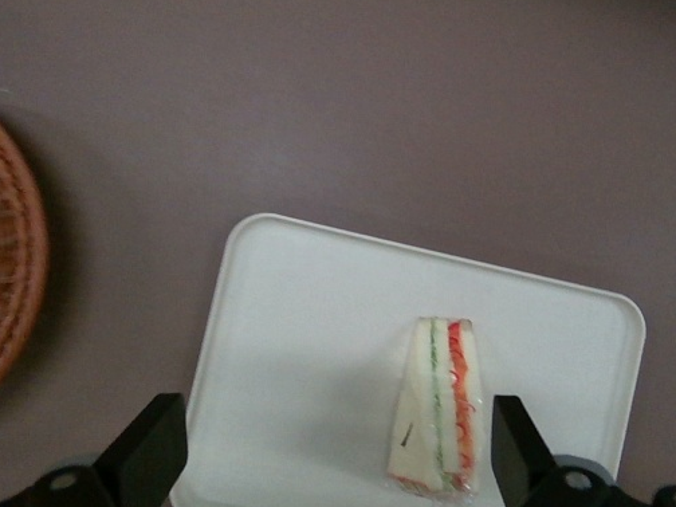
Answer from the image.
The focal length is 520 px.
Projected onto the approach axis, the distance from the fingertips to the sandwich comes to twenty-one centimetres.
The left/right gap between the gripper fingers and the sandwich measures six centimetres to the right.
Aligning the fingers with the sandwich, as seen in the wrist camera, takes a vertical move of twelve centimetres down.
